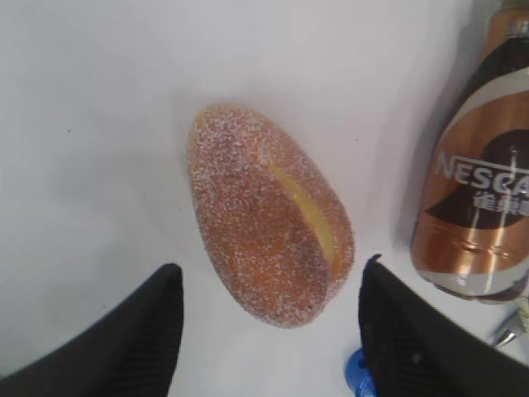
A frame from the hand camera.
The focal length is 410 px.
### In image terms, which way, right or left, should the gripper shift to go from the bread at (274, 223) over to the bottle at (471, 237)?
right

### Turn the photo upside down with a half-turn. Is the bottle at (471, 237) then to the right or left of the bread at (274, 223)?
left

